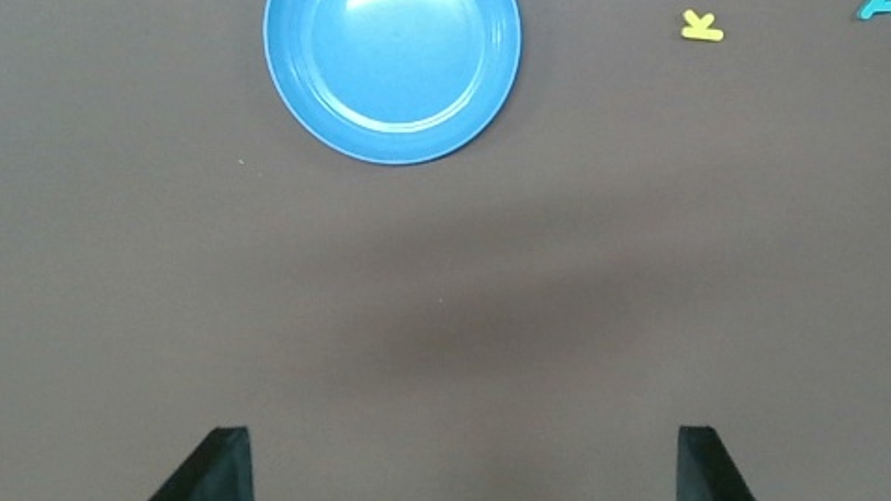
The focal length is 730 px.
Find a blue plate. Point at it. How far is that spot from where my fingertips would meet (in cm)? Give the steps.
Where the fingertips would meet: pixel (467, 443), depth ≈ 16.4 cm
Blue plate: pixel (392, 13), depth ≈ 56.9 cm
Forward = object depth - fingertip depth = 56.9 - 16.4 = 40.5 cm
Right of the fingertips ≈ -8.5 cm
Down from the fingertips ≈ -18.5 cm
Total distance = √(forward² + right² + down²) = √(40.5² + (-8.5)² + (-18.5)²) = 45.3 cm
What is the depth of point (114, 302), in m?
0.609
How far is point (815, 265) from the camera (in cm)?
62.8
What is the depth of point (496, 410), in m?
0.640
